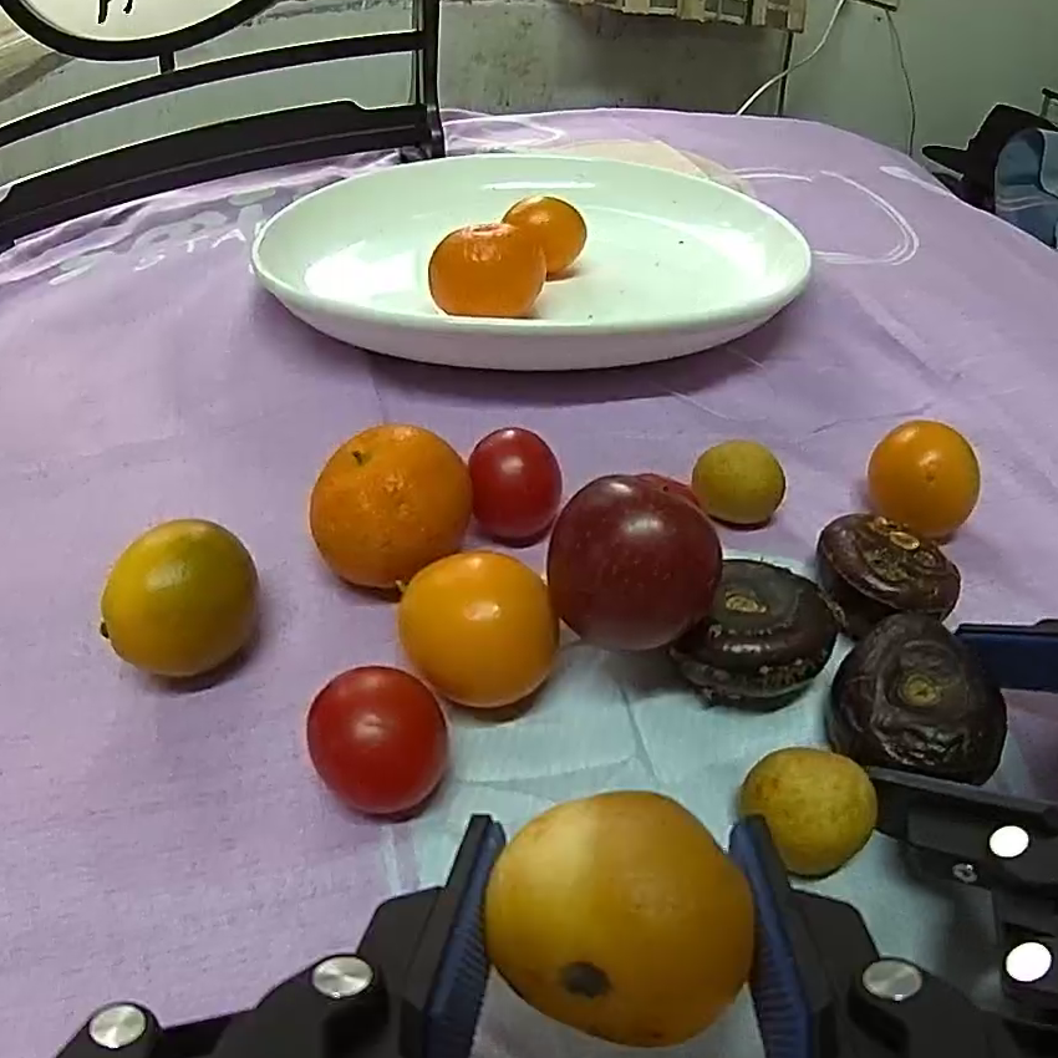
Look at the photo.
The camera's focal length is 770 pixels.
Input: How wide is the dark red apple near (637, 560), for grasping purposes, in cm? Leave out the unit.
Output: 3.6
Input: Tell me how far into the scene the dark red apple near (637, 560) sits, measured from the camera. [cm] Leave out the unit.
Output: 15.2
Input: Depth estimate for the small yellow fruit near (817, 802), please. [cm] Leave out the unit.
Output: 14.4
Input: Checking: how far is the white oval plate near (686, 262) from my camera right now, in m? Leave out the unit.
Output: 0.351
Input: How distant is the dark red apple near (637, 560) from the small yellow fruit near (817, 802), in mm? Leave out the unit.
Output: 60
